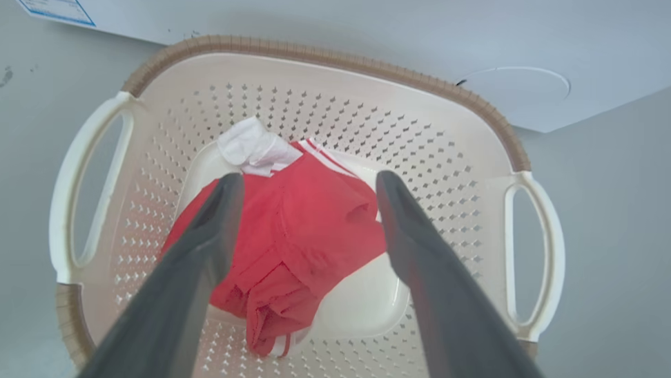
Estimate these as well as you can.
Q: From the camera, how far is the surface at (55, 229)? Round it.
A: 17 cm
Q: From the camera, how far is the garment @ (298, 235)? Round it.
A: 28 cm
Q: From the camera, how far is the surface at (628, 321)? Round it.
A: 44 cm
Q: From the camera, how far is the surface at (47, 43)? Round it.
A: 35 cm
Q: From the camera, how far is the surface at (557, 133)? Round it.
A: 47 cm
